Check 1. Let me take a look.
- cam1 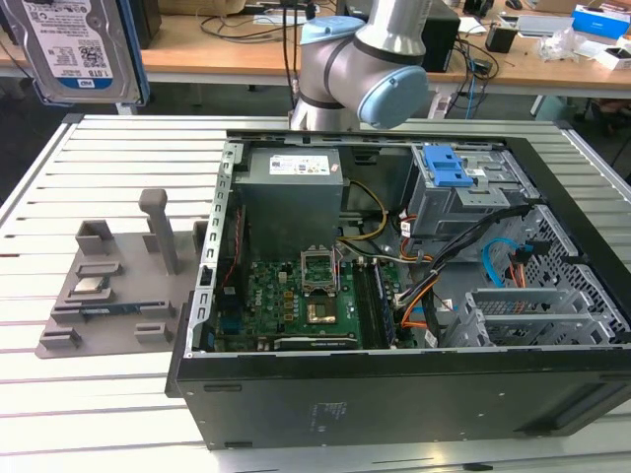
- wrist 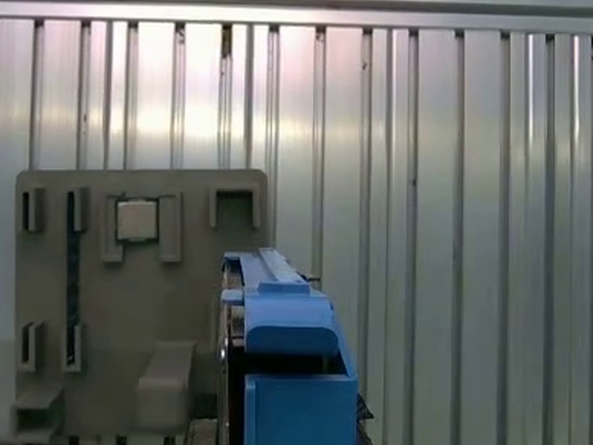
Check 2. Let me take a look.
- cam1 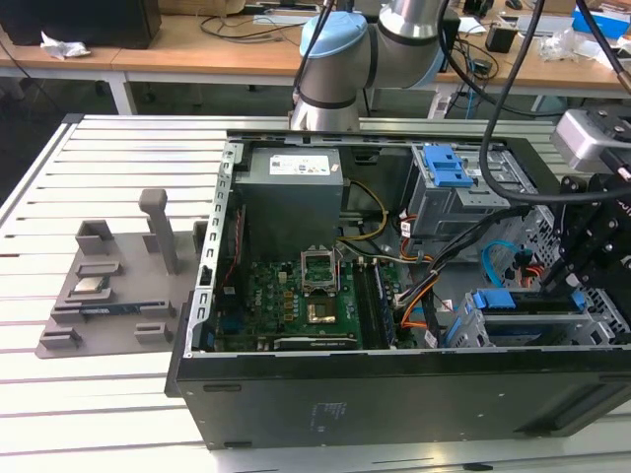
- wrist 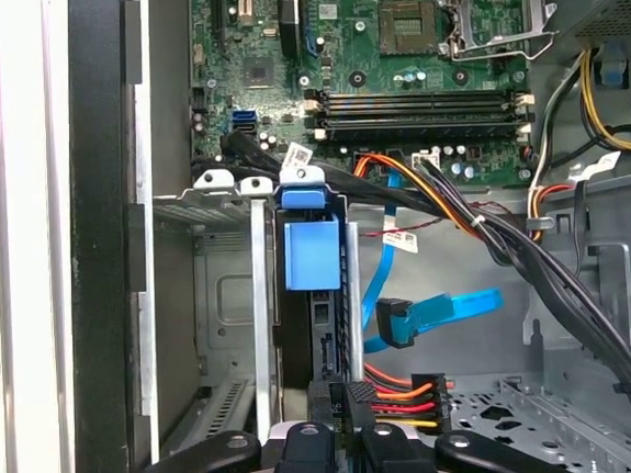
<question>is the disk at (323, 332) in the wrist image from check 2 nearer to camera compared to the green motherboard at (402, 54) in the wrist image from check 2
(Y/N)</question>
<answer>Y.</answer>
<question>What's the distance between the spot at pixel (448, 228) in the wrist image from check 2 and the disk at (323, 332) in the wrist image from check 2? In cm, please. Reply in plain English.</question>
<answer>Straight-line distance, the spot at pixel (448, 228) in the wrist image from check 2 to the disk at (323, 332) in the wrist image from check 2: 19.3 cm.</answer>
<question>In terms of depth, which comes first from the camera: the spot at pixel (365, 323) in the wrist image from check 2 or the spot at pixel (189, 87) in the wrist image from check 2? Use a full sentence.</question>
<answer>The nearer to the camera, of the spot at pixel (365, 323) in the wrist image from check 2 and the spot at pixel (189, 87) in the wrist image from check 2, is the spot at pixel (365, 323) in the wrist image from check 2.</answer>
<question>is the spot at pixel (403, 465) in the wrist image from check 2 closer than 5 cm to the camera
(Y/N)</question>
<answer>N.</answer>
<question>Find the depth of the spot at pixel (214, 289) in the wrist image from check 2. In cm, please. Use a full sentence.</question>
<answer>The picture puts the spot at pixel (214, 289) in the wrist image from check 2 at a depth of 32.1 cm.</answer>
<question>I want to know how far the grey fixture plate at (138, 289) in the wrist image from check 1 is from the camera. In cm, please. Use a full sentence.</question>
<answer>Measured from the camera, the grey fixture plate at (138, 289) in the wrist image from check 1 is 49.1 cm away.</answer>
